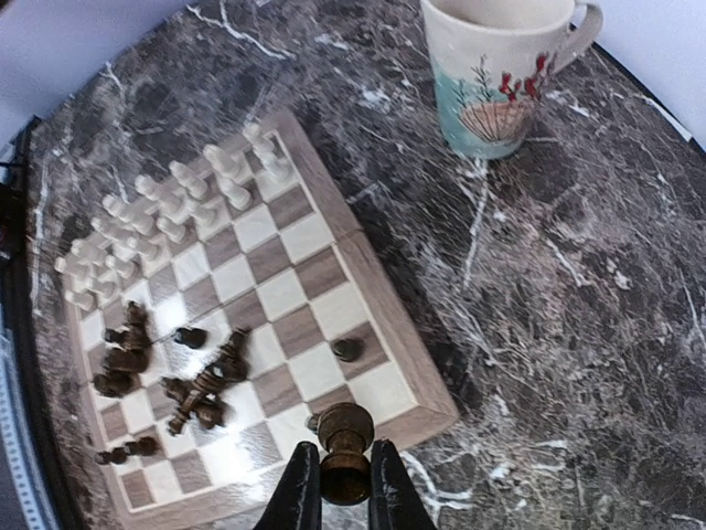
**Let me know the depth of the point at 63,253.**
Approx. 364 mm

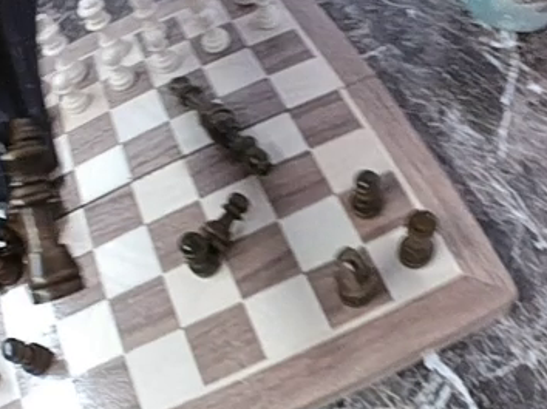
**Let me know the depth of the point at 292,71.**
Approx. 298 mm

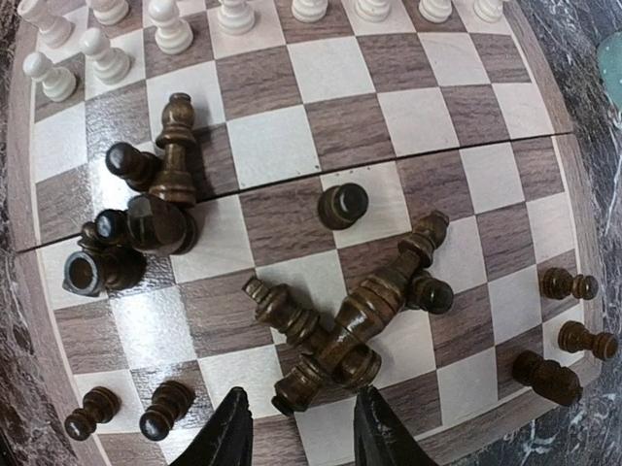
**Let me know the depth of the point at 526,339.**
Approx. 127 mm

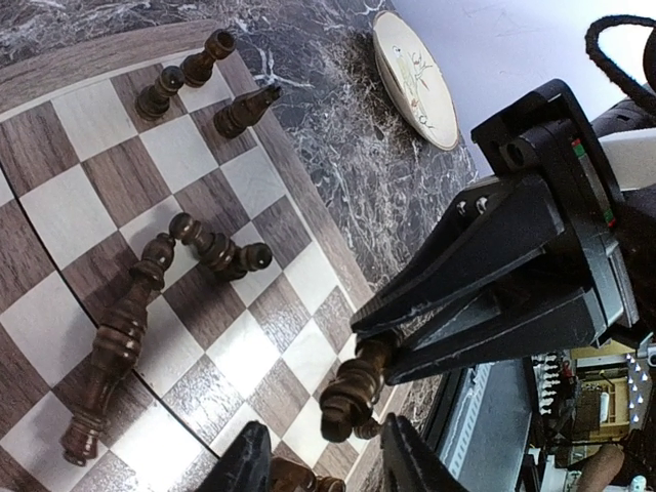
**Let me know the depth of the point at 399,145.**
Approx. 361 mm

